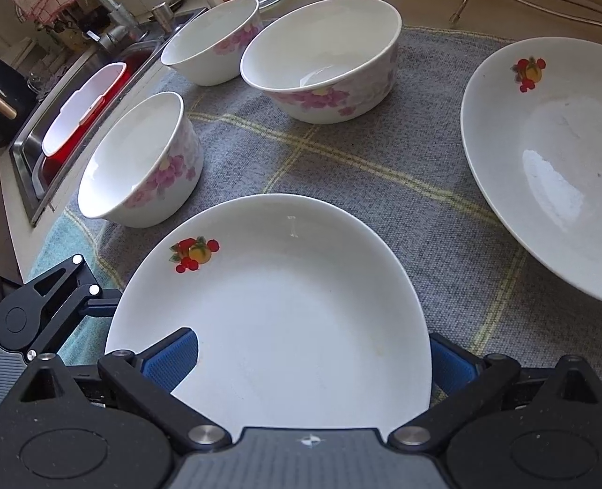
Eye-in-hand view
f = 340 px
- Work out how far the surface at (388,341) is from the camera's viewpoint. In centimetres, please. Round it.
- Around 13 cm.
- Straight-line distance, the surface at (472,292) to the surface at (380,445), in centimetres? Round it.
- It comes to 12 cm.
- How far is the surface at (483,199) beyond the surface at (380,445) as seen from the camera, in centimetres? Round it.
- By about 11 cm.
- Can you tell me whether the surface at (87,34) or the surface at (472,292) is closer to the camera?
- Going with the surface at (472,292).
